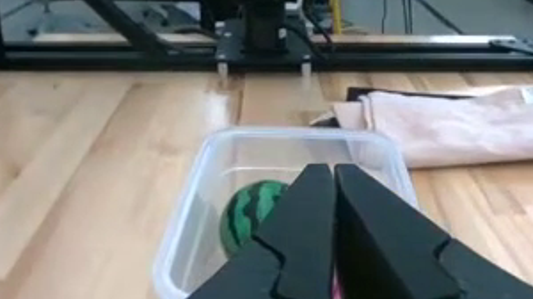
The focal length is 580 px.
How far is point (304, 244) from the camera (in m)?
0.072
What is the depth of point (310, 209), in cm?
8.4
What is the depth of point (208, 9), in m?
1.082
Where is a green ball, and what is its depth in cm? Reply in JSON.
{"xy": [254, 200], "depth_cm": 34.1}
